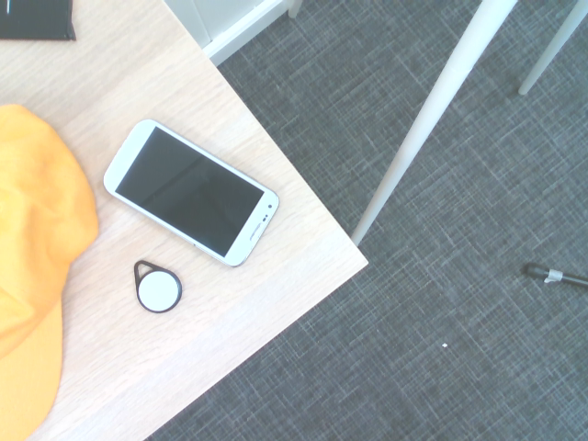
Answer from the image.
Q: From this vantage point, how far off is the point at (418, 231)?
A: 117.5 centimeters
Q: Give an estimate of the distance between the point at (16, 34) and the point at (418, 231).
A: 89.5 centimeters
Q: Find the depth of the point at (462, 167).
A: 118.2 centimeters
